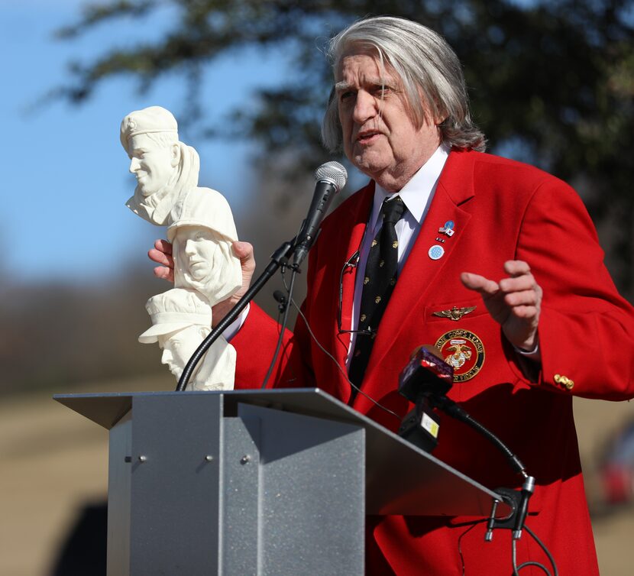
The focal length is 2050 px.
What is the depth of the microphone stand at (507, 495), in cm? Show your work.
Edge pixels: (438, 398), (492, 538)
Real size ≈ 28.5 cm
Size in the image = √((492 - 438)² + (538 - 398)²) = 150 px
Distance = focal length × real size / size in the image = 2050 × 28.5 / 150 = 389.5 cm
